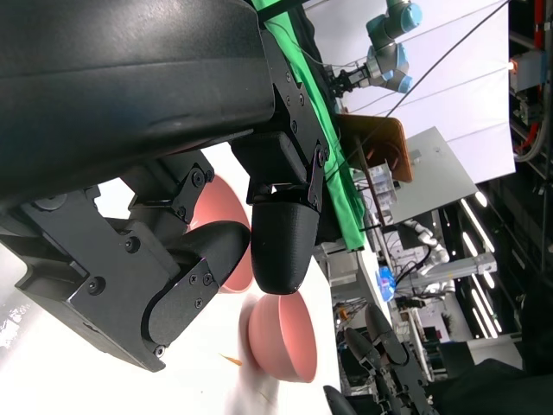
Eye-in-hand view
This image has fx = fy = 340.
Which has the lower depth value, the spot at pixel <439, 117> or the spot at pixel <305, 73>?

spot at pixel <305, 73>

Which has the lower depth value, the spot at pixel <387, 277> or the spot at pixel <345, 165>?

spot at pixel <345, 165>

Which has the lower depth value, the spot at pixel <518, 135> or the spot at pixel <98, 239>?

spot at pixel <98, 239>

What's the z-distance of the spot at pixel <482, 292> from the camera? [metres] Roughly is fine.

4.0

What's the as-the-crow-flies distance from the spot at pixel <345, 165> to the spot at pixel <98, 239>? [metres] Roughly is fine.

1.2

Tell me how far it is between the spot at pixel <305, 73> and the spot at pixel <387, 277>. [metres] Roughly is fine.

1.1

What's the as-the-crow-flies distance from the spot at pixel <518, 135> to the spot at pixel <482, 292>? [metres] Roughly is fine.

1.8

